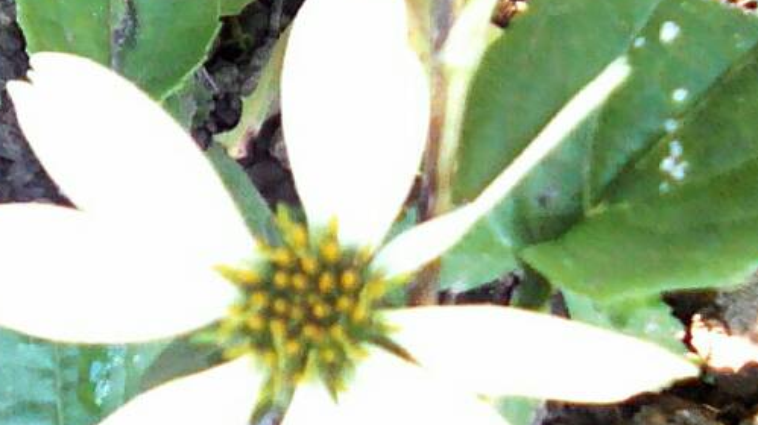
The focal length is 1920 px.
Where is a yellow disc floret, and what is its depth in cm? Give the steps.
Position in the image: (304, 307)
Edges: (268, 393), (339, 242)
Size in pixels = sqrt((339 - 268)^2 + (393 - 242)^2) = 167 px
Real size: about 1.9 cm
Depth = focal length * real size / size in pixels = 1920 * 1.9 / 167 = 21.8 cm
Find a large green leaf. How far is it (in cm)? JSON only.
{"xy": [40, 418], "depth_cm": 25.8}
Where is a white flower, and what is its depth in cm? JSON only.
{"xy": [289, 342], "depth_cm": 21.6}
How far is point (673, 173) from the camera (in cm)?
21.2
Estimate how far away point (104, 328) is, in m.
0.209
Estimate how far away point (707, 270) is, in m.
0.199
